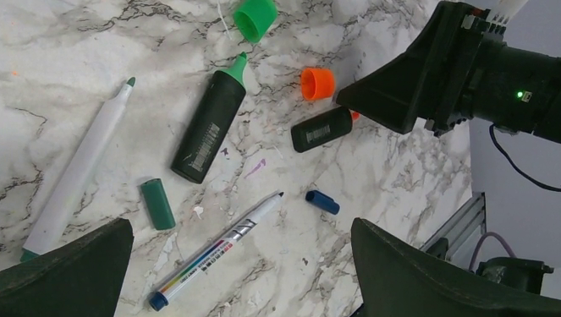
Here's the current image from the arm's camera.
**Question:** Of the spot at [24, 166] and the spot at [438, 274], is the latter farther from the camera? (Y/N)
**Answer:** N.

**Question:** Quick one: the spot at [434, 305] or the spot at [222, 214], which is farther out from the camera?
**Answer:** spot at [222, 214]

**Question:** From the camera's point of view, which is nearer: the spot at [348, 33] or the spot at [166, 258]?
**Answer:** spot at [166, 258]

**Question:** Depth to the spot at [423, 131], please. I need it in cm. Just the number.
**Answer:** 53.9

